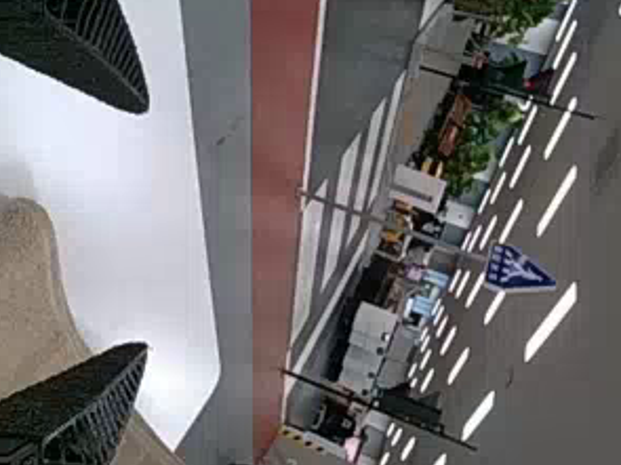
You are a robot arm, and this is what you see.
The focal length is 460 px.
<question>If I'm looking through this camera, how far away is the point at (386, 28)?</question>
<answer>15.1 ft</answer>
<question>is the camera less than 8 ft away from the point at (373, 112)</question>
<answer>No</answer>
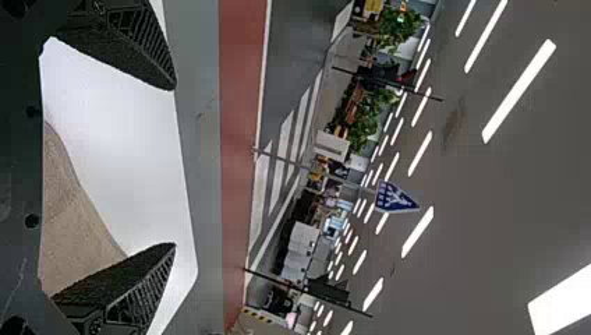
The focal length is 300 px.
<question>If I'm looking through this camera, how far away is the point at (508, 222)?</question>
<answer>9.7 ft</answer>
<question>is the camera less than 7 ft away from the point at (424, 289)</question>
<answer>No</answer>
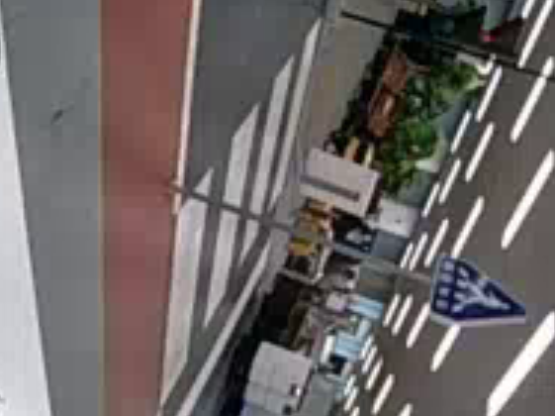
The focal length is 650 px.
<question>If I'm looking through this camera, how far away is the point at (72, 19)?</question>
<answer>6.8 ft</answer>
<question>is the camera less than 4 ft away from the point at (123, 138)</question>
<answer>No</answer>
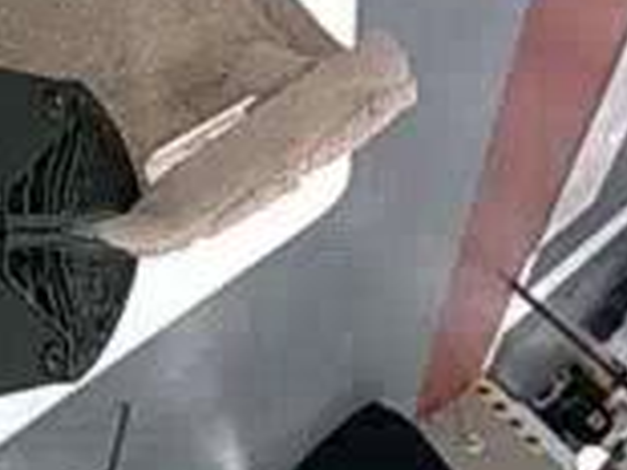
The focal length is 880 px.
<question>If I'm looking through this camera, how far away is the point at (527, 326)?</question>
<answer>23.1 ft</answer>
<question>is the camera less than 9 ft away from the point at (475, 362)</question>
<answer>No</answer>
